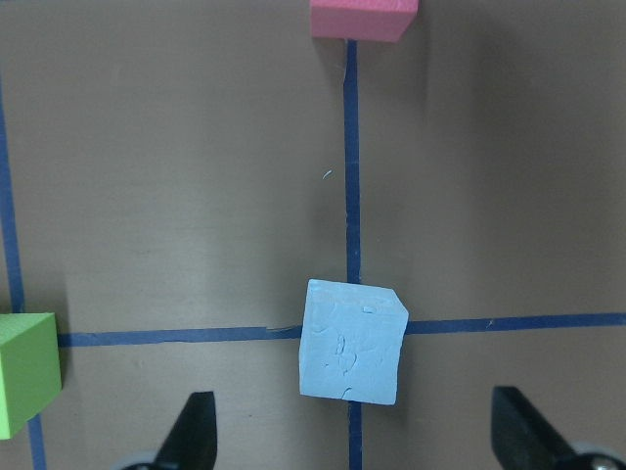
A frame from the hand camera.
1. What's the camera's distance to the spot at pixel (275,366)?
Approximately 0.337 m
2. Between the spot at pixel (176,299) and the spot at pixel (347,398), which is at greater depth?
The spot at pixel (176,299)
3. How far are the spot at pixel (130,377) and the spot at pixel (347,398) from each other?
Approximately 0.167 m
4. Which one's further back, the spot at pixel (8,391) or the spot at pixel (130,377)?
The spot at pixel (130,377)
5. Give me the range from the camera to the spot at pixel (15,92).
Approximately 0.304 m
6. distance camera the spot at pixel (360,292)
Approximately 0.304 m
